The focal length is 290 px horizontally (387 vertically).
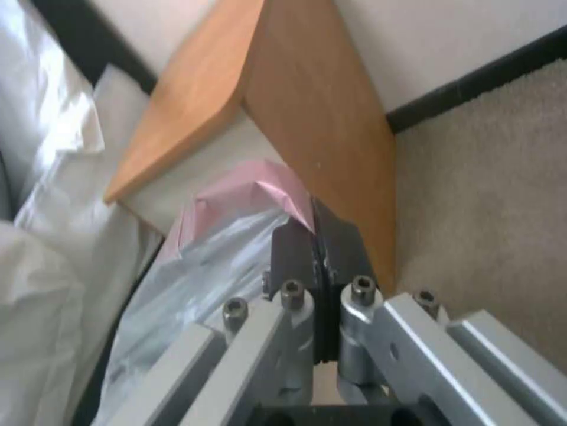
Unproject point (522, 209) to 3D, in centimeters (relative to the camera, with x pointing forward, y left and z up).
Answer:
(48.8, -41.0, 0.4)

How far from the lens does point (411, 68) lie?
630mm

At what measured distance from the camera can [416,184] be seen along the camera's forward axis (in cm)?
64.1

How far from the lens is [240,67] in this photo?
33.7 centimetres

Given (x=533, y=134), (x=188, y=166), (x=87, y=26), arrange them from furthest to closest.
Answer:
(x=87, y=26)
(x=533, y=134)
(x=188, y=166)

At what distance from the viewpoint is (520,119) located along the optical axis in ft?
1.801

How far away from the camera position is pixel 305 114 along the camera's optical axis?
42.3cm

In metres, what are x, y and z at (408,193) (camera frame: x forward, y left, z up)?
(0.647, -0.280, 0.033)

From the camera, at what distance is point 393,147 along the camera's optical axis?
0.714 metres

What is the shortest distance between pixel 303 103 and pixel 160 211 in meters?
0.321

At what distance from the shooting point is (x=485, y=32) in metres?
0.551

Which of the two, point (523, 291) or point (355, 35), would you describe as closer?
point (523, 291)

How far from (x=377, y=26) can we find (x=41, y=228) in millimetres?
718

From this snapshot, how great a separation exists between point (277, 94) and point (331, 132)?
13.2 centimetres

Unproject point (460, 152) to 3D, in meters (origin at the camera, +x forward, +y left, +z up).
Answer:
(0.603, -0.372, 0.096)

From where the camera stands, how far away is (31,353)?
0.452m

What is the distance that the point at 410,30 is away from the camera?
575mm

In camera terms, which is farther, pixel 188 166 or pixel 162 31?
pixel 162 31

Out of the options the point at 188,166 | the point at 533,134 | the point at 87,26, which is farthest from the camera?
the point at 87,26

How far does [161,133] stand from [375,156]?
42.6 cm

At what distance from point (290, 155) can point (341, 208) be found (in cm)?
12.8

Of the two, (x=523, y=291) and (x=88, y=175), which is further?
(x=88, y=175)

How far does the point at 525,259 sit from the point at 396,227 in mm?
228
